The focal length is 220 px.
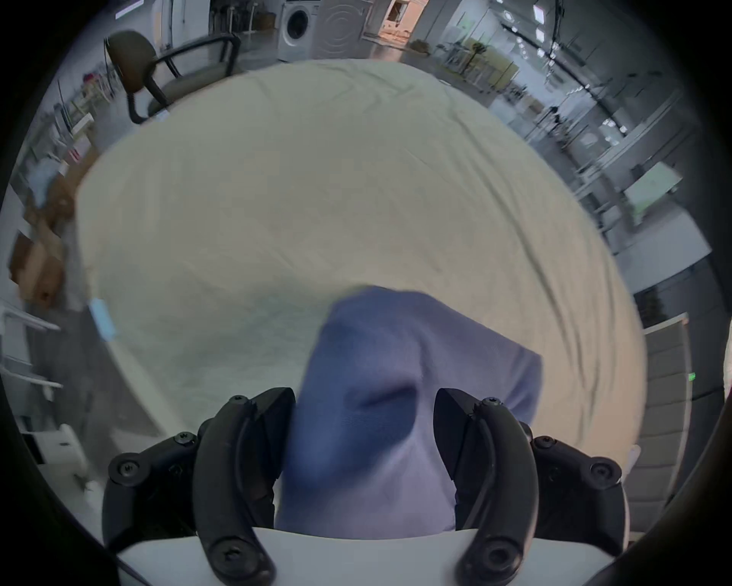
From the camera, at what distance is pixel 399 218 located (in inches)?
8.75

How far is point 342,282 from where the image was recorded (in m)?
0.18

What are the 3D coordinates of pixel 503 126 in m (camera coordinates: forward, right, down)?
(0.529, 0.496, -0.607)

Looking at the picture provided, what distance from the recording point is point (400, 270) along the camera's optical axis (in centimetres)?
20.2

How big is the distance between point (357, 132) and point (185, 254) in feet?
0.90

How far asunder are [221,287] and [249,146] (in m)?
0.19

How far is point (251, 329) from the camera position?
15.2 centimetres

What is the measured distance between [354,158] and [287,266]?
168 millimetres

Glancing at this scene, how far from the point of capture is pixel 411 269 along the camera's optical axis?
20.6cm

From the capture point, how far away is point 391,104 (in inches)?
12.85

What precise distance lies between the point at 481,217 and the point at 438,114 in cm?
32.1

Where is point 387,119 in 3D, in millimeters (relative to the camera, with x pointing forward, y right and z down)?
(295, 36, -299)

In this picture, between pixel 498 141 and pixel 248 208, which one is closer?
pixel 248 208

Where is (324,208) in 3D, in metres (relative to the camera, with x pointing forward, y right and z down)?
(0.203, -0.042, -0.085)

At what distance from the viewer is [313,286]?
0.18 metres

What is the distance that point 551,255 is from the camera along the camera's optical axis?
0.981 ft

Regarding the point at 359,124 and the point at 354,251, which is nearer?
the point at 354,251

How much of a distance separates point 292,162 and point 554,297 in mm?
421

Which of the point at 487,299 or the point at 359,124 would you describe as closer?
the point at 487,299

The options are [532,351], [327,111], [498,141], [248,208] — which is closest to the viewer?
[248,208]

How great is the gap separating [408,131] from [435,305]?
0.30m

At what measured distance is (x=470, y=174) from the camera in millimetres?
297

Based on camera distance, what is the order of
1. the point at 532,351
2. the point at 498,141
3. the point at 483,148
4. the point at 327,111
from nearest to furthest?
the point at 532,351 → the point at 327,111 → the point at 483,148 → the point at 498,141
